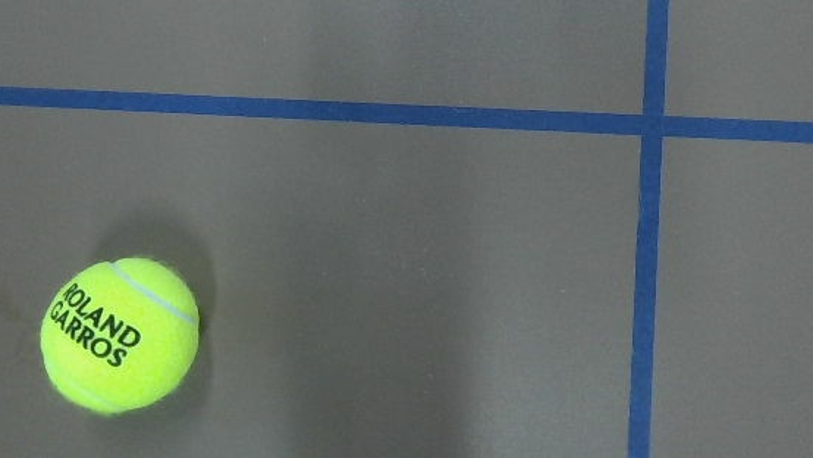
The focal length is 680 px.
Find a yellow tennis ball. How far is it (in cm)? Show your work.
Pixel: (122, 325)
Edge pixels: (119, 260), (119, 411)
Apparent span = 411 − 260 = 151 px
Actual span ≈ 6.6 cm
Distance from the camera = focal length × actual span ÷ apparent span = 680 × 6.6 ÷ 151 = 29.7 cm
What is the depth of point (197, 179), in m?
0.354
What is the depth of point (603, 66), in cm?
33.5
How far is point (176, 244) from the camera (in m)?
0.354
